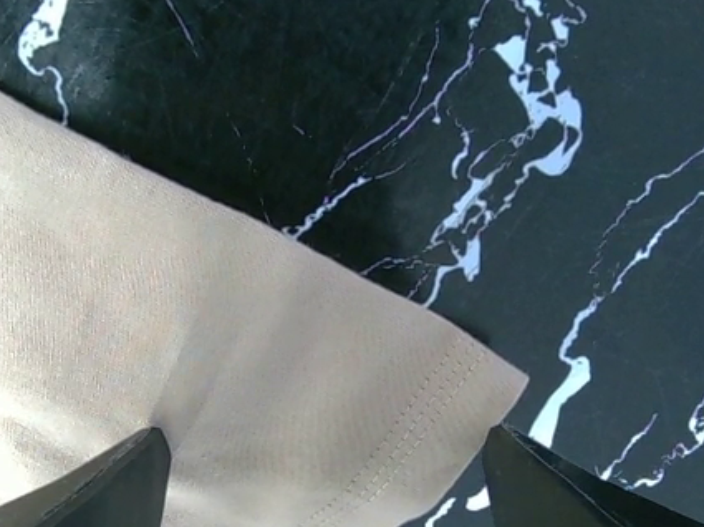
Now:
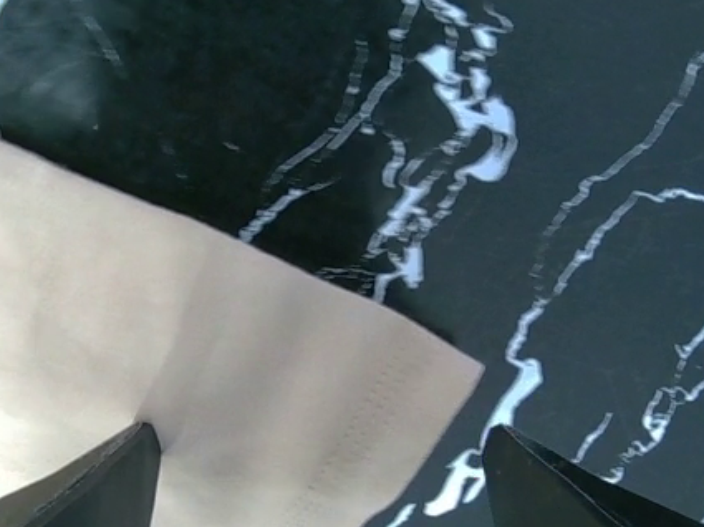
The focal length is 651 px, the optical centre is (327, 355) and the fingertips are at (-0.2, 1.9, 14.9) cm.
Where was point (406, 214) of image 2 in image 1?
[469, 206]
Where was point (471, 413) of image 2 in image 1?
[518, 413]
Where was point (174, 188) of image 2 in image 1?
[241, 171]
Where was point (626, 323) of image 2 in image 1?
[680, 324]
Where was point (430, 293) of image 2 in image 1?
[487, 288]
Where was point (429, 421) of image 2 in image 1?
[470, 429]
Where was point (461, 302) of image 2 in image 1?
[517, 298]
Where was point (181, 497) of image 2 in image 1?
[214, 493]
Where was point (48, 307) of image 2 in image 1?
[102, 296]
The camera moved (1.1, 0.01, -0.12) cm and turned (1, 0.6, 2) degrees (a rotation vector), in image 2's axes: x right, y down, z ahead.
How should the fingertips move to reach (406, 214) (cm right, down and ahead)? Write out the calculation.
Match in image 1: (469, 206)
Lens distortion: small
Without the rotation = (469, 206) rotated by (-1, -0.6, -2) degrees = (456, 214)
Disparity in x = 456 - 406 = 50 px
Pixels from centre = 456 - 327 = 129 px
Depth = (focal length · move right - pixels from centre · move ahead) / disparity = (651 · 1.1 - 129 · (-0.12)) / 50 = (716.1 - (-15.48)) / 50 = 731.58 / 50 = 14.6 cm
Right of the camera = (x - centre x) · depth / focal length = (406 - 327) · 14.6 / 651 = 1.8 cm
Down from the camera = (y - centre y) · depth / focal length = (214 - 355) · 14.6 / 651 = -3.2 cm
Offset = (right, down, depth) - fingertips = (1.8, -3.2, 14.6) - (-0.2, 1.9, 14.9) = (2.0, -5.1, -0.3) cm
If I closed now, would that point be between the fingertips? no
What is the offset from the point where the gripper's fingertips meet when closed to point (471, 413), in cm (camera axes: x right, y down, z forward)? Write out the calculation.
Match in image 1: (518, 413)
Lens distortion: small
Without the rotation = (518, 413) rotated by (-1, -0.6, -2) degrees = (513, 418)
Disparity in x = 513 - 471 = 42 px
Pixels from centre = 513 - 327 = 186 px
Depth = (focal length · move right - pixels from centre · move ahead) / disparity = (651 · 1.1 - 186 · (-0.12)) / 42 = (716.1 - (-22.32)) / 42 = 738.42 / 42 = 17.6 cm
Right of the camera = (x - centre x) · depth / focal length = (471 - 327) · 17.6 / 651 = 3.9 cm
Down from the camera = (y - centre y) · depth / focal length = (413 - 355) · 17.6 / 651 = 1.6 cm
Offset = (right, down, depth) - fingertips = (3.9, 1.6, 17.6) - (-0.2, 1.9, 14.9) = (4.1, -0.3, 2.7) cm
If I closed now, would that point be between the fingertips? no
